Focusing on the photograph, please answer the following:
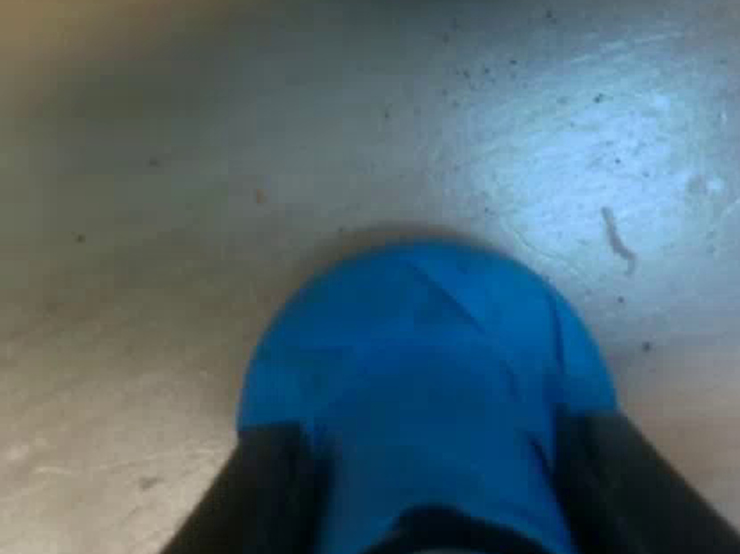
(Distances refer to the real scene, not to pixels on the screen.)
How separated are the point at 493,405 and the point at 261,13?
0.207 ft

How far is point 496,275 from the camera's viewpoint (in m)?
0.144

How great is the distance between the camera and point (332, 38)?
0.477 feet

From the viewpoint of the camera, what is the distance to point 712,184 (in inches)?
5.95

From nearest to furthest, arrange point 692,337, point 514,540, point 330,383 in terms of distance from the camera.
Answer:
point 514,540
point 330,383
point 692,337

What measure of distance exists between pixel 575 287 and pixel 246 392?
4.8 centimetres

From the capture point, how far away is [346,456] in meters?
0.109

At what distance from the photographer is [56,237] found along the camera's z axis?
5.87 inches

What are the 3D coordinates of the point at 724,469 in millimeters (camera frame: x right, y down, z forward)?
(52, 28, 159)

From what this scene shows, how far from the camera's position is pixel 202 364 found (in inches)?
6.03

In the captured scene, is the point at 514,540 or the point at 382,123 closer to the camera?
the point at 514,540

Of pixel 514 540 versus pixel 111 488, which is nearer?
pixel 514 540

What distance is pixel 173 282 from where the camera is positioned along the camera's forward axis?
0.495ft

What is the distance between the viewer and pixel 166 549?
0.091 m

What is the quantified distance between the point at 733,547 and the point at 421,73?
0.264 ft

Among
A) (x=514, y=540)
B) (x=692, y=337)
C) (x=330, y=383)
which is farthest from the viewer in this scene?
(x=692, y=337)

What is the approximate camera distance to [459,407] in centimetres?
11.5

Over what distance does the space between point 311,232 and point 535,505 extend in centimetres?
6.4

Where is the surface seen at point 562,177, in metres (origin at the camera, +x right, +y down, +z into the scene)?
(0.027, -0.014, 0.150)

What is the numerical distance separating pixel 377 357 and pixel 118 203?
0.144ft

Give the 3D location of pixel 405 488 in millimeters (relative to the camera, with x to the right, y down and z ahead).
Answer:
(3, 19, 97)
